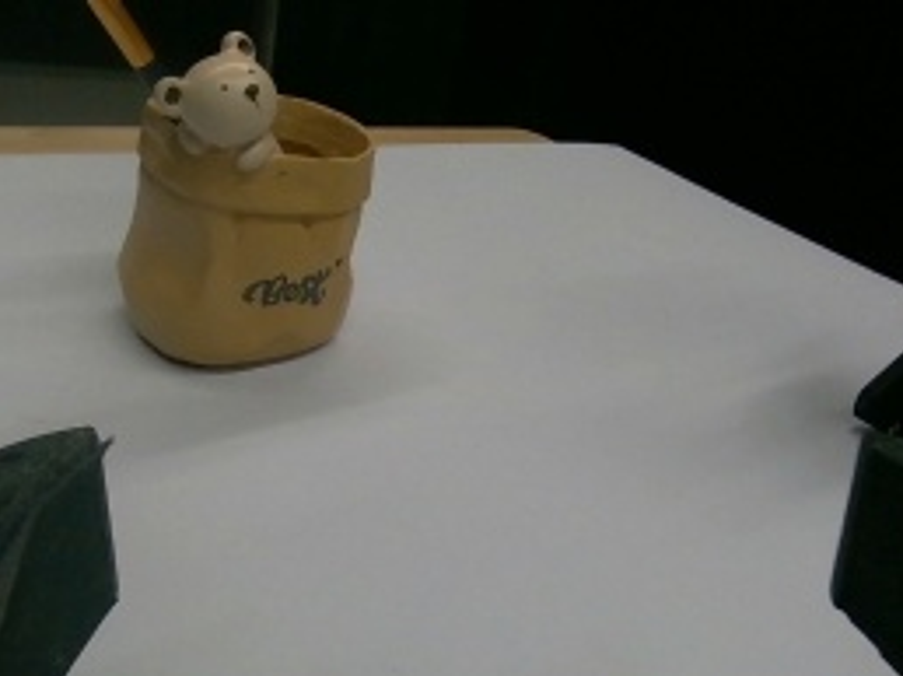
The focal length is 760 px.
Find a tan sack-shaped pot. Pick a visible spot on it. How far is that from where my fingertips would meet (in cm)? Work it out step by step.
Where the fingertips would meet: pixel (465, 472), depth ≈ 11.4 cm
Tan sack-shaped pot: pixel (236, 253), depth ≈ 24.1 cm
Forward = object depth - fingertip depth = 24.1 - 11.4 = 12.7 cm
Right of the fingertips ≈ -6.2 cm
Down from the fingertips ≈ -6.1 cm
Distance = √(forward² + right² + down²) = √(12.7² + (-6.2)² + (-6.1)²) = 15.4 cm
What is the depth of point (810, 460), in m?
0.311
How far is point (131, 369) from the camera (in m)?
0.258
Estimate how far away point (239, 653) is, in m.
0.178
